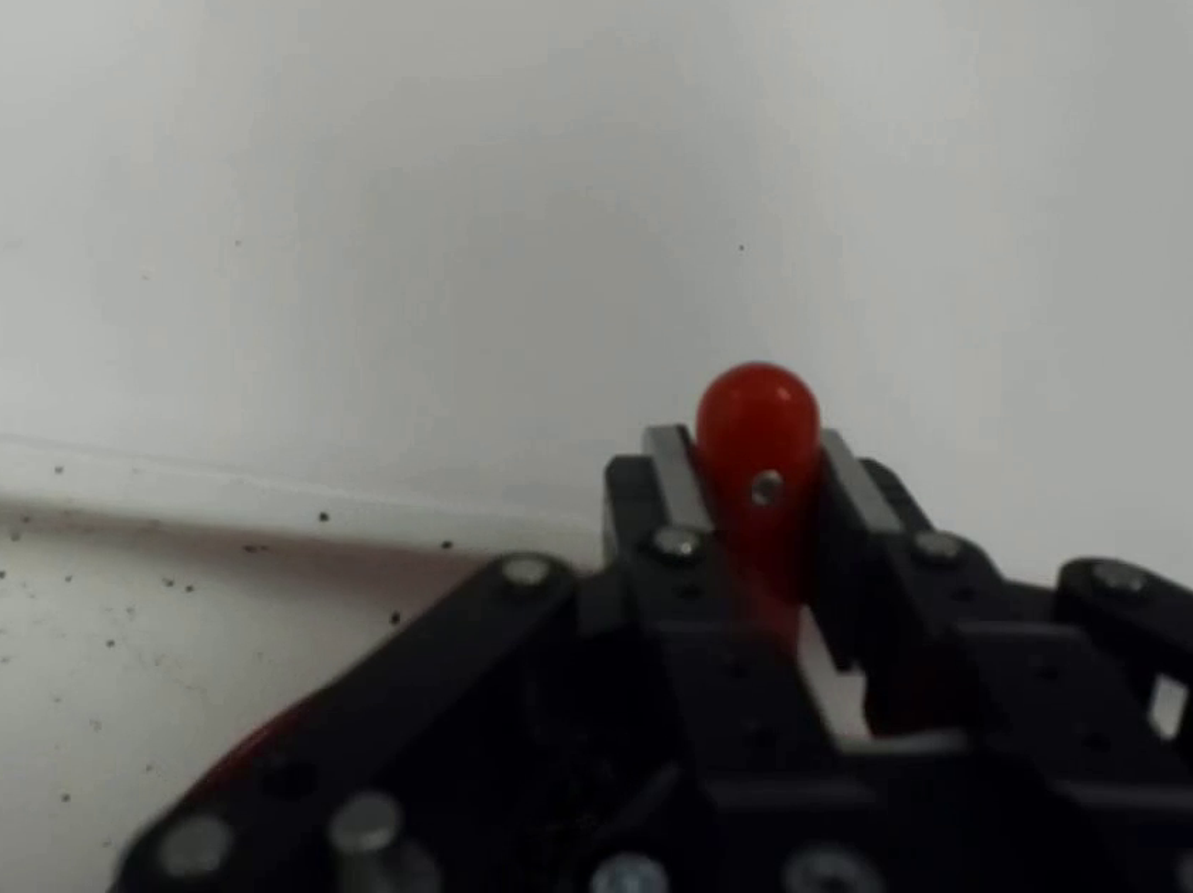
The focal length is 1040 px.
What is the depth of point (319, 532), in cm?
20.5
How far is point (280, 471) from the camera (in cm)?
23.6
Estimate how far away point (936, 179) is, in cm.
27.2
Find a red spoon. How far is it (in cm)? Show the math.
Location: (759, 420)
Edges: (751, 583), (763, 363)
Size in the image = √((763 − 751)² + (583 − 363)²) = 220 px
Actual size ≈ 3.4 cm
Depth = focal length × actual size ÷ size in the image = 1040 × 3.4 ÷ 220 = 16.1 cm
